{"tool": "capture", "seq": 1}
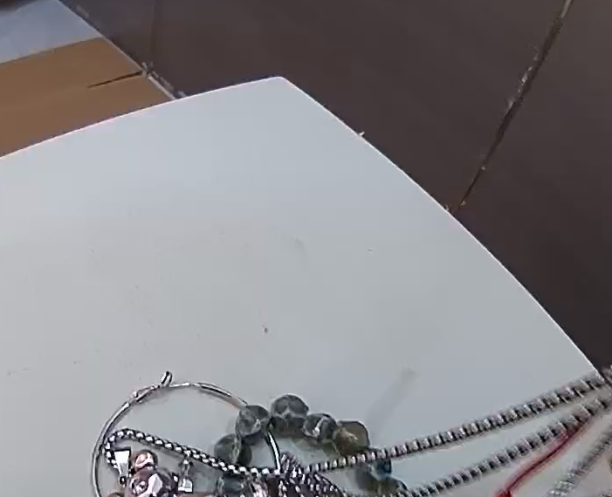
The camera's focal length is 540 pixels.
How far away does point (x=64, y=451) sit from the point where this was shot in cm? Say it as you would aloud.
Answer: Twelve centimetres.
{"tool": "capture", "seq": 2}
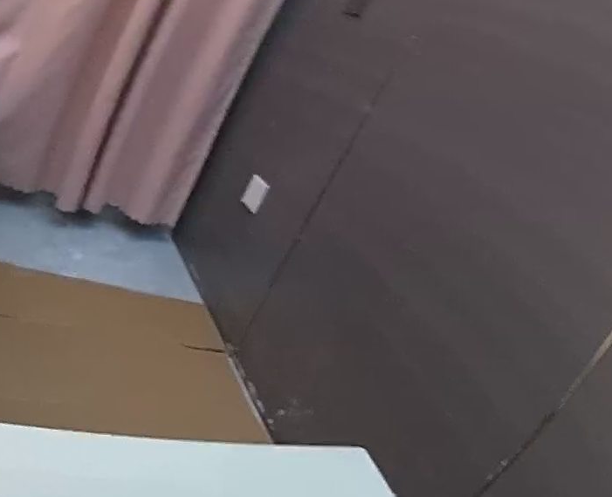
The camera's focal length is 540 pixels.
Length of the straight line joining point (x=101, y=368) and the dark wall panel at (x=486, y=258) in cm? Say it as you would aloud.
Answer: Eighty-two centimetres.
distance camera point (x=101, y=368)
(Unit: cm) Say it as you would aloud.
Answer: One hundred nine centimetres.
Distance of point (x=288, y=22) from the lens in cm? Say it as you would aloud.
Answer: One hundred sixty-four centimetres.
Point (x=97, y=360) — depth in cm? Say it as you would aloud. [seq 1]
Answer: Fourteen centimetres.
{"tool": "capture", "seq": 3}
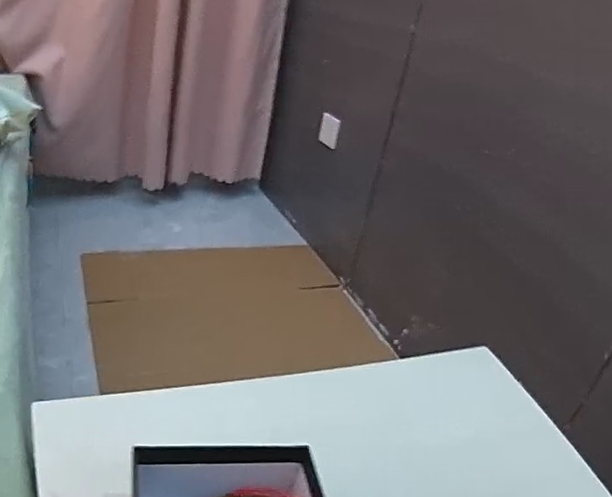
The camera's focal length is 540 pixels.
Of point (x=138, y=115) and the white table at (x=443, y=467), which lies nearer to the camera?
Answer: The white table at (x=443, y=467).
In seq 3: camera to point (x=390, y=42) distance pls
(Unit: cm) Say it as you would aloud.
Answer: One hundred twenty-seven centimetres.
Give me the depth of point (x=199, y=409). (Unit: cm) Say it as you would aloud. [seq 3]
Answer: Thirty-nine centimetres.
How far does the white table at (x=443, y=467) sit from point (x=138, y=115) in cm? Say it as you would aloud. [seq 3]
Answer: One hundred fifty-four centimetres.
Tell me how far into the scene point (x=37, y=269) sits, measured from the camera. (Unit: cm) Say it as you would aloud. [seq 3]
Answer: One hundred twenty-nine centimetres.
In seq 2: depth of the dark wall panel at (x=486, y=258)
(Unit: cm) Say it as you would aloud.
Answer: Eighty-seven centimetres.
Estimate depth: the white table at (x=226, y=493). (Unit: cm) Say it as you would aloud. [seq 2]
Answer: Thirty-five centimetres.
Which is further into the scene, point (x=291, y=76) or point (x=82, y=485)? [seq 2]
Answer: Point (x=291, y=76).
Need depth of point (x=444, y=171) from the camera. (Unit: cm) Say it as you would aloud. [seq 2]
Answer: Ninety-nine centimetres.
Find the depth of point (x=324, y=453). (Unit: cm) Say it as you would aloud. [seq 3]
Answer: Thirty-eight centimetres.
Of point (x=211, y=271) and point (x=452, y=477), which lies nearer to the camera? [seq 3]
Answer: Point (x=452, y=477).
